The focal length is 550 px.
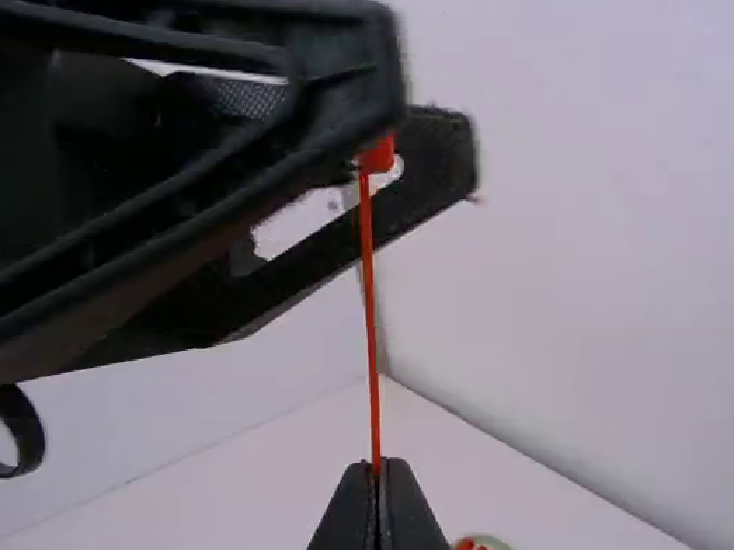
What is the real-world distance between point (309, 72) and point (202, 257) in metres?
0.028

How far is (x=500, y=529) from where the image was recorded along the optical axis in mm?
566

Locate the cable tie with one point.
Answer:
[369,312]

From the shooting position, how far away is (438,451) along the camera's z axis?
71.9 centimetres

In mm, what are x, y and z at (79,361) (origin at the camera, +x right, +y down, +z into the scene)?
(-52, 16, 101)

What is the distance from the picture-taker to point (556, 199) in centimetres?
57.2

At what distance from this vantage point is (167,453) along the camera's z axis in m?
0.795

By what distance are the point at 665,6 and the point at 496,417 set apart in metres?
0.522

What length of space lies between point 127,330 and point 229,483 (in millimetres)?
685

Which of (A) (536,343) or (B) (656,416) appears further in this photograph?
(A) (536,343)

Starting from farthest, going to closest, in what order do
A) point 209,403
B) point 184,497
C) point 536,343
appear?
point 209,403
point 184,497
point 536,343

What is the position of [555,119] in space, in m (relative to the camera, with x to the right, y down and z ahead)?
(0.187, -0.154, 0.546)

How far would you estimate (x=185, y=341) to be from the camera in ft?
0.425

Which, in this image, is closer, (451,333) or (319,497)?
(319,497)

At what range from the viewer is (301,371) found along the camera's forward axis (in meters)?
0.891

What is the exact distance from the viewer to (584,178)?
53.5 cm

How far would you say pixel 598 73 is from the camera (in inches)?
19.44

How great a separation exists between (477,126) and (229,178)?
60.9 centimetres
